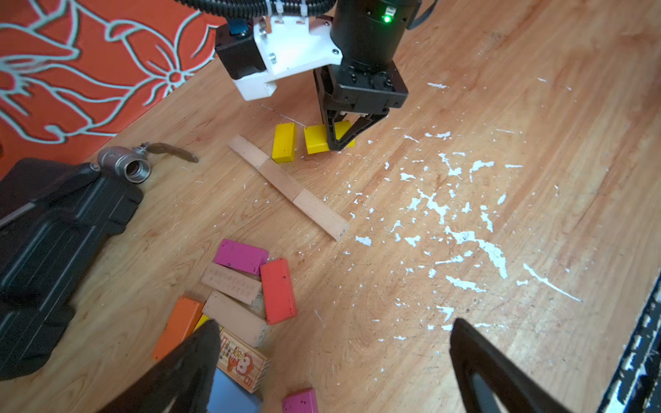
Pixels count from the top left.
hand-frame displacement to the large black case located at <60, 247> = Left: 0.338 m, down: 0.090 m and forward: 0.168 m.
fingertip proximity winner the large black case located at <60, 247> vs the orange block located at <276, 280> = The orange block.
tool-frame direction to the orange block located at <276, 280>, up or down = Down.
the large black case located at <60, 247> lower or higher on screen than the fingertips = Higher.
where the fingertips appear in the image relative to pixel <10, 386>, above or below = Above.
